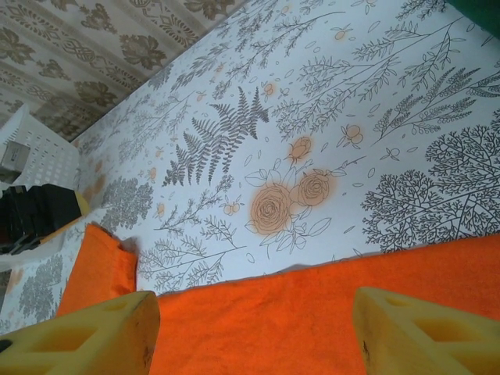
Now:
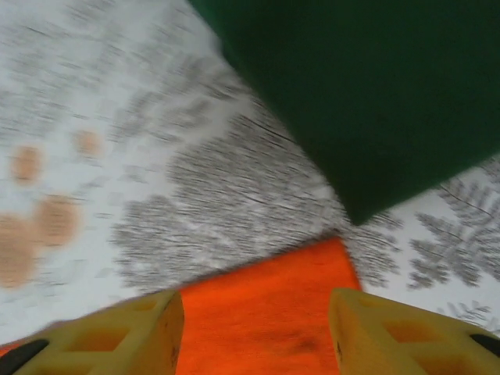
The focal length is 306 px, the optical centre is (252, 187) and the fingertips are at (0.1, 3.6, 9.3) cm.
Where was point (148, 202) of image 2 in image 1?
[404, 176]
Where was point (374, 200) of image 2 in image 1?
out of view
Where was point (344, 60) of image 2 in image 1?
out of view
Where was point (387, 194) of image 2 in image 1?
out of view
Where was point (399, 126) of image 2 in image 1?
out of view
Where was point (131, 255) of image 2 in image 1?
[380, 217]
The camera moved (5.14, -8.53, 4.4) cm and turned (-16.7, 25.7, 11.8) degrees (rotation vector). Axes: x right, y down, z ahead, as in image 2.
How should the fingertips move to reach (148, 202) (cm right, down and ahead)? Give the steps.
Same point in image 1: (404, 176)
Lens distortion: small
Corrected for the turn = (404, 176) rotated by (16.7, -25.7, -11.8) degrees = (246, 72)
Shift in y = 72 - 202 = -130 px
Pixels from centre = 72 - 187 = -115 px
Depth = (focal length · move down - pixels from centre · move ahead) / shift = (306 · (-8.53) - (-115) · 4.4) / (-130) = (-2610.18 - (-506)) / (-130) = -2104.18 / (-130) = 16.2 cm
Right of the camera = (x - centre x) · depth / focal length = (148 - 252) · 16.2 / 306 = -5.5 cm
Down from the camera = (y - centre y) · depth / focal length = (202 - 187) · 16.2 / 306 = 0.8 cm
Offset = (right, down, depth) - fingertips = (-5.5, 0.8, 16.2) - (0.1, 3.6, 9.3) = (-5.6, -2.8, 6.9) cm
Between the fingers? no
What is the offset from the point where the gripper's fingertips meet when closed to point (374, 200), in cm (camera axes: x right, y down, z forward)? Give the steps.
Same point in image 1: out of view, so can't triangulate
Depth ≈ 9.4 cm
Right of the camera = (x - centre x) · depth / focal length = (374 - 252) · 9.4 / 306 = 3.7 cm
Down from the camera = (y - centre y) · depth / focal length = (200 - 187) · 9.4 / 306 = 0.4 cm
Offset = (right, down, depth) - fingertips = (3.7, 0.4, 9.4) - (0.1, 3.6, 9.3) = (3.6, -3.2, 0.1) cm
Between the fingers? no
